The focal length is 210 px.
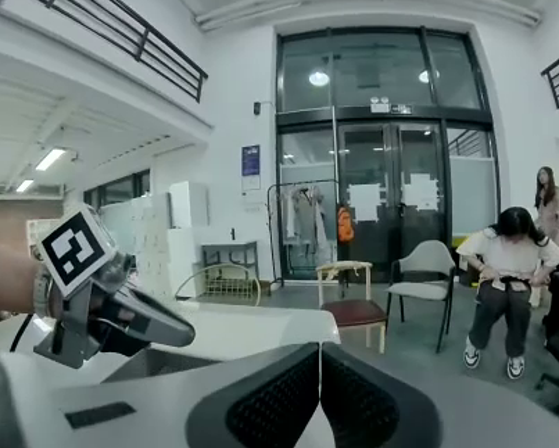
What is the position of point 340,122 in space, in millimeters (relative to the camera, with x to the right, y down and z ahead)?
(848, -1516, 2869)

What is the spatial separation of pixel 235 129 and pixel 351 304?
116.01 inches

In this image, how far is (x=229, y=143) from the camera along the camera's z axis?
315.7 cm

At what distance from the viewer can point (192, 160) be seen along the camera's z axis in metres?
3.385

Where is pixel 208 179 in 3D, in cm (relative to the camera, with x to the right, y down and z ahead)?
(-110.8, -69.1, 327.9)

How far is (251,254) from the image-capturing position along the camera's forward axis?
302.1cm

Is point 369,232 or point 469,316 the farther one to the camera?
point 369,232

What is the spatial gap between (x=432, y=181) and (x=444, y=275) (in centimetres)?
140.1

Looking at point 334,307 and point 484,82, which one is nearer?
point 334,307

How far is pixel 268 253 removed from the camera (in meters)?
2.993

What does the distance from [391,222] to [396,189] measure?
0.482 m

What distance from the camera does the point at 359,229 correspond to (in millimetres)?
2828

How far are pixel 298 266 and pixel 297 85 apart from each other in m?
2.936

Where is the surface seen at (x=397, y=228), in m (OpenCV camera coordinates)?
(1.647, 0.037, 2.641)

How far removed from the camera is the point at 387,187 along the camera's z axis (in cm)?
267.4

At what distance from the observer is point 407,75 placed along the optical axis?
2585mm

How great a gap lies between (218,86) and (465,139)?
13.172ft

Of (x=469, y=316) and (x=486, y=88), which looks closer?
(x=469, y=316)

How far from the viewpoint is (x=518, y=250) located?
72.7cm

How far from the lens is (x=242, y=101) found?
309.1 centimetres

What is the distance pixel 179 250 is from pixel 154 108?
182.2 centimetres
